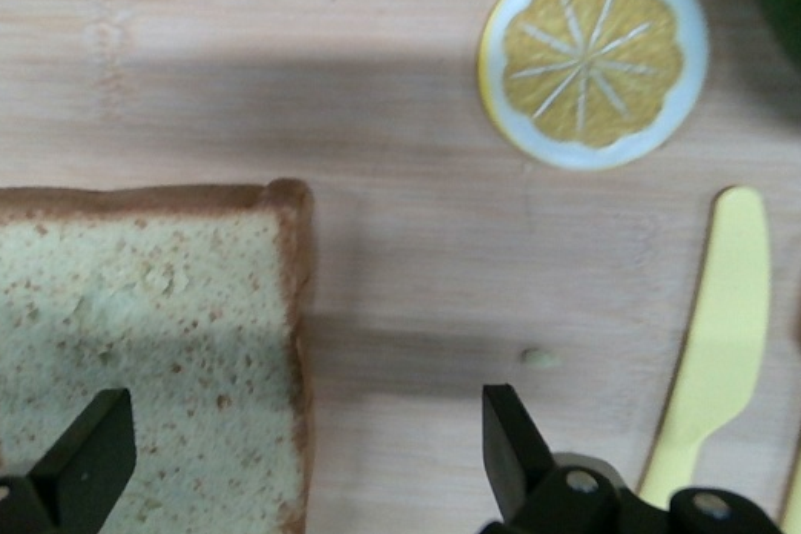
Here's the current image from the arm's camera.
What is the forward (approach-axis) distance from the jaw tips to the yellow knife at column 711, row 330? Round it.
1cm

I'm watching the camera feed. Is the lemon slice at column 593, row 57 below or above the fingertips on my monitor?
above

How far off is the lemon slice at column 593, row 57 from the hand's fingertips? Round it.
12cm

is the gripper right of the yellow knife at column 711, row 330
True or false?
false

